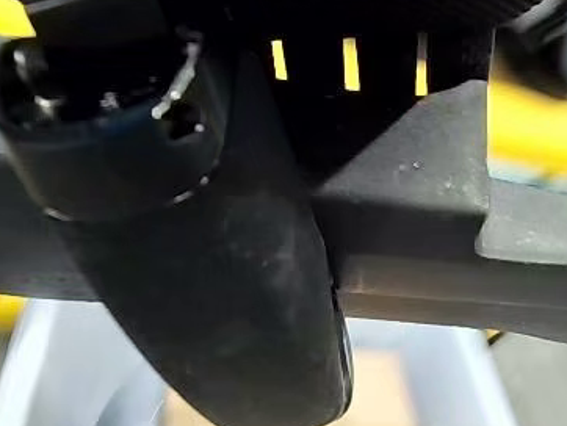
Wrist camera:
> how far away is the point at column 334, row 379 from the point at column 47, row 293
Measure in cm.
6.7
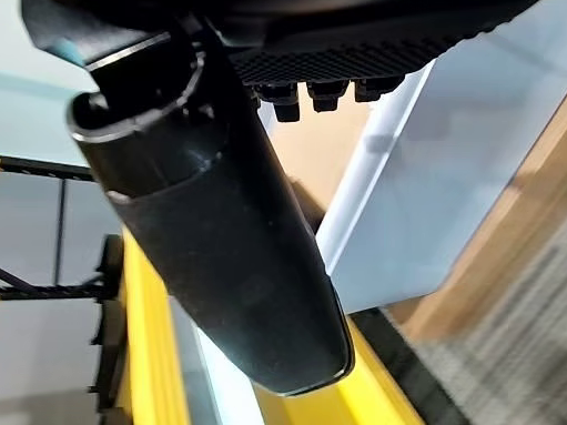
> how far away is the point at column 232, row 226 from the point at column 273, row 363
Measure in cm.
4.1
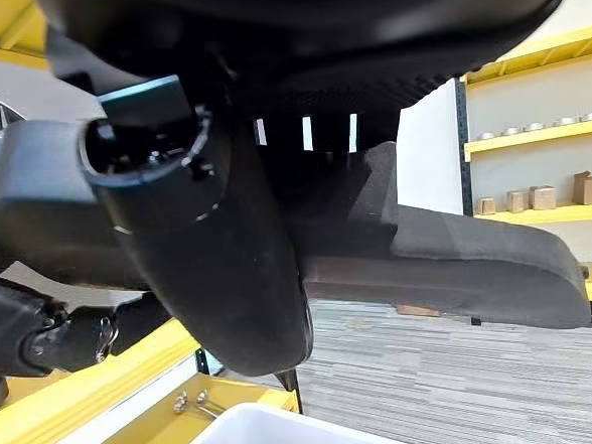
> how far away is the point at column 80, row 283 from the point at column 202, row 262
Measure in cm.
7.4
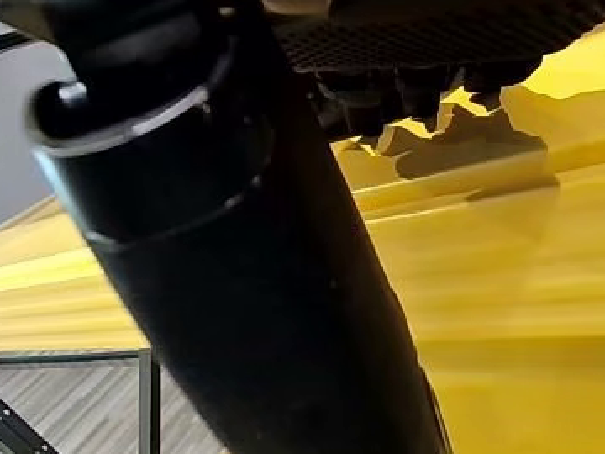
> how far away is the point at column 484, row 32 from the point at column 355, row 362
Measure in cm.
4.6
